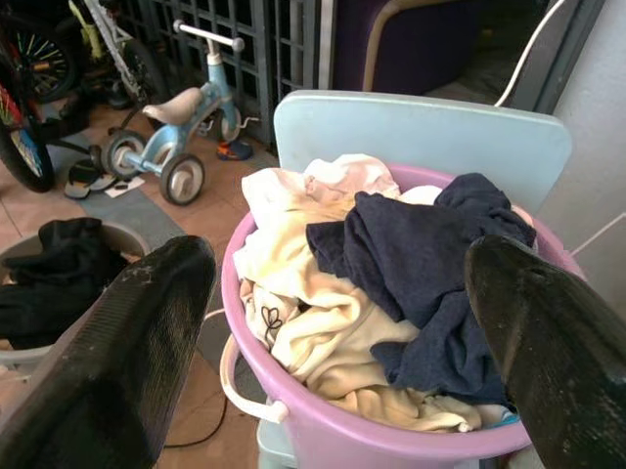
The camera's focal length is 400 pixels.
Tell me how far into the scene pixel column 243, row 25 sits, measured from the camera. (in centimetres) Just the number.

133.4

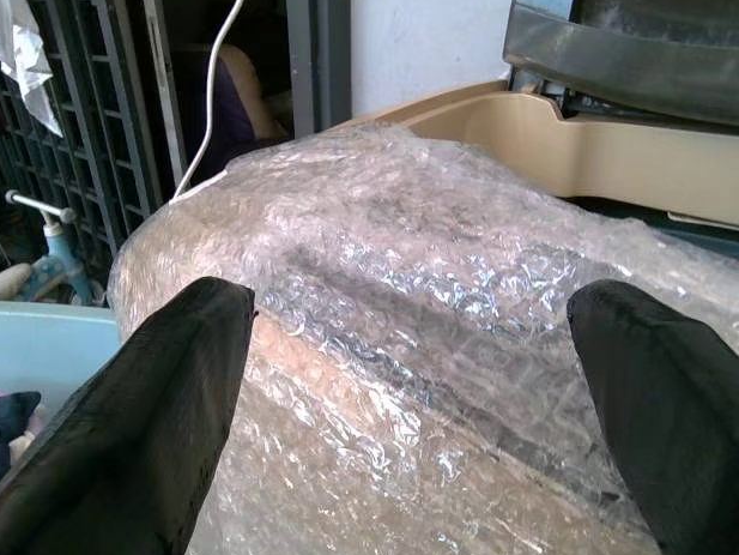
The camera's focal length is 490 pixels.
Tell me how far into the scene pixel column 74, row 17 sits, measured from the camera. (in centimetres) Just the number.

116.7

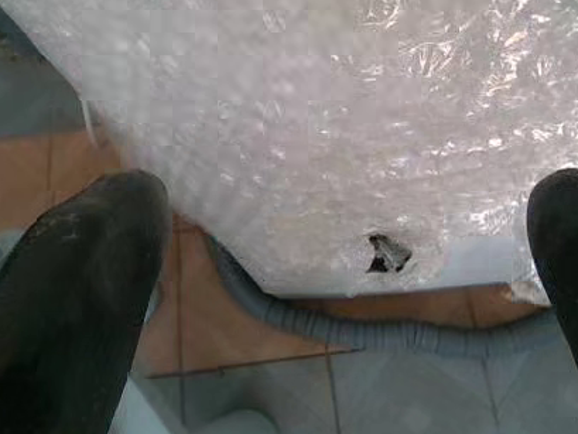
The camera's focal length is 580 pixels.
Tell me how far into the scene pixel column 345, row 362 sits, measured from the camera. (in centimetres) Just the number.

72.6

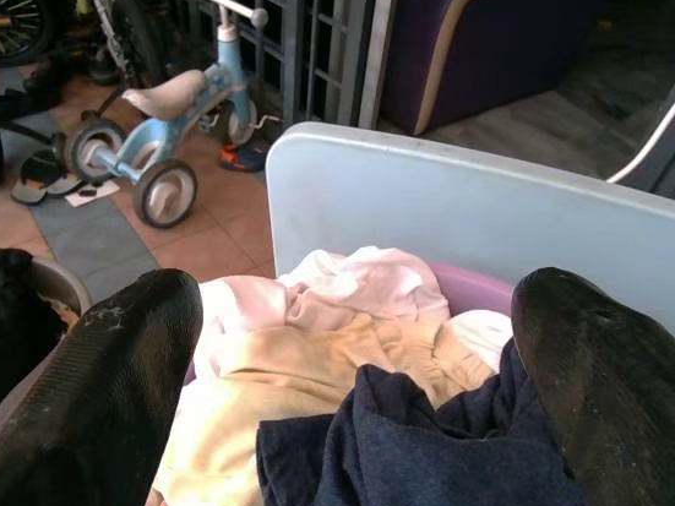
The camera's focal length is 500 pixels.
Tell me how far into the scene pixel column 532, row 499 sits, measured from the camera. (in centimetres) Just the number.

18.3

